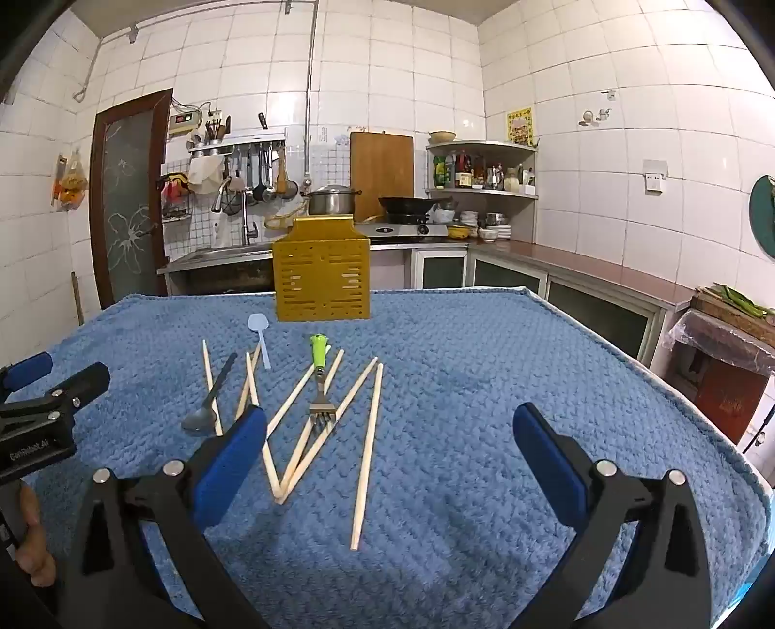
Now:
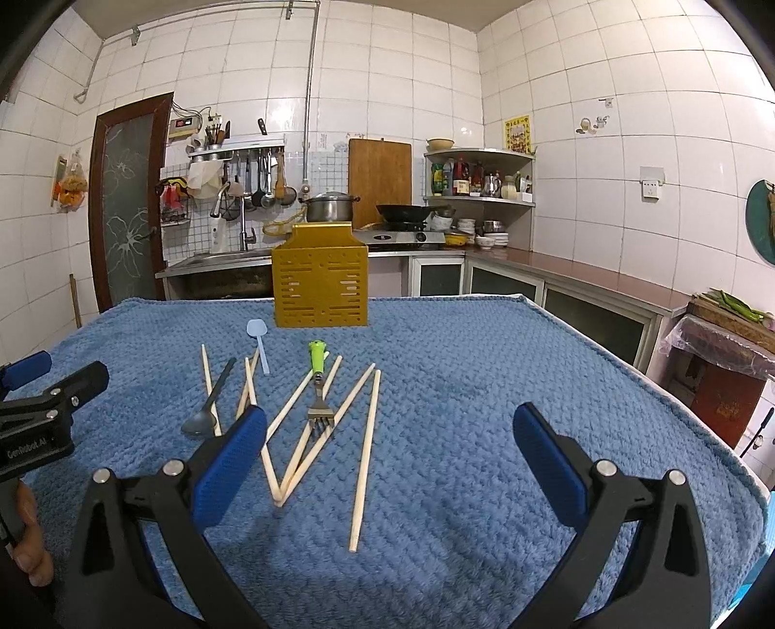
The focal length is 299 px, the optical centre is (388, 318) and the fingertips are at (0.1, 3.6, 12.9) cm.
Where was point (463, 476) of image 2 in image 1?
[466, 472]
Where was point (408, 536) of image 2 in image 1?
[410, 534]
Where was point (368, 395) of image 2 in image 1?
[370, 389]
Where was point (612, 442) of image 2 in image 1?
[617, 438]
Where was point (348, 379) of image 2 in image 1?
[350, 373]
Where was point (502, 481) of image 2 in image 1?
[506, 477]
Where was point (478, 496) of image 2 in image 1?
[482, 493]
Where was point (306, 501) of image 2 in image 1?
[307, 497]
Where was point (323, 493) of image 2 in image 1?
[324, 490]
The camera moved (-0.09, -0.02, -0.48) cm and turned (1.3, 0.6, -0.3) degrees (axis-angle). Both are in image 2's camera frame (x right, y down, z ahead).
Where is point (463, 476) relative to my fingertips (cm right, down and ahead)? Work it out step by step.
Same point in image 1: (466, 472)
Lens distortion: too large to triangulate
Depth by eye ≈ 20.1 cm
Right of the camera ≈ 5.8 cm
Down from the camera ≈ 12.2 cm
Offset = (right, down, depth) - fingertips = (5.8, 12.2, 20.1) - (0.1, 3.6, 12.9) = (5.7, 8.6, 7.2) cm
Between the fingers? no
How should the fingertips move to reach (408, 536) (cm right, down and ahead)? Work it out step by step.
Same point in image 1: (410, 534)
Lens distortion: too large to triangulate
Depth by eye ≈ 15.2 cm
Right of the camera ≈ 1.3 cm
Down from the camera ≈ 13.9 cm
Offset = (right, down, depth) - fingertips = (1.3, 13.9, 15.2) - (0.1, 3.6, 12.9) = (1.2, 10.3, 2.3) cm
Between the fingers? no
